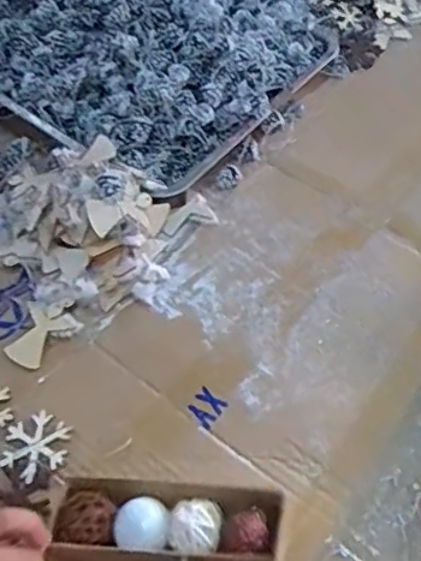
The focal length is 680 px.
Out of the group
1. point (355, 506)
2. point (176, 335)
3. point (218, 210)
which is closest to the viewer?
point (355, 506)

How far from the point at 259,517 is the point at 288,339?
16.9 centimetres

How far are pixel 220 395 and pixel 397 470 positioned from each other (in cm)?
15.6

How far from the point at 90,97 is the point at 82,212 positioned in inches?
6.03

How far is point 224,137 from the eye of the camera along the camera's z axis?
741 mm

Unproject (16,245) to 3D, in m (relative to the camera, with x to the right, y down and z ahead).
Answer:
(-0.190, -0.036, 0.690)

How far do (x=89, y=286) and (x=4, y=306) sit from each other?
8.2 cm

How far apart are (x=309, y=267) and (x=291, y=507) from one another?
223mm

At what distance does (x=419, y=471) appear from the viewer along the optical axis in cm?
56.9

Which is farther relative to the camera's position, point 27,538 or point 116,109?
point 116,109

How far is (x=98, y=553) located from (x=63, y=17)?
56.0 cm

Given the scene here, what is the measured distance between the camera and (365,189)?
71.9cm

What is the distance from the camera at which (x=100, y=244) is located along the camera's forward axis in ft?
2.215

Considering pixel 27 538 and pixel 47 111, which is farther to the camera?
pixel 47 111

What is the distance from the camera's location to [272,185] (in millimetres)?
739

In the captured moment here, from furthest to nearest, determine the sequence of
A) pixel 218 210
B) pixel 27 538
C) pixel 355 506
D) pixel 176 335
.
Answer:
1. pixel 218 210
2. pixel 176 335
3. pixel 355 506
4. pixel 27 538

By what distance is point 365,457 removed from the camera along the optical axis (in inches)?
22.68

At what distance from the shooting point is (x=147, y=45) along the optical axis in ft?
2.433

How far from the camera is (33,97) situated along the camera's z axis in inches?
30.05

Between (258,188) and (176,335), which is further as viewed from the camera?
(258,188)

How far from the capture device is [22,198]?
0.726 metres

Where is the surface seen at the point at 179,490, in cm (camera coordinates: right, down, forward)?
(-2.0, 14.6, 51.8)

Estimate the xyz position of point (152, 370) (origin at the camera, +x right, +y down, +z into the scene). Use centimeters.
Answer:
(-5.0, 7.6, 62.2)
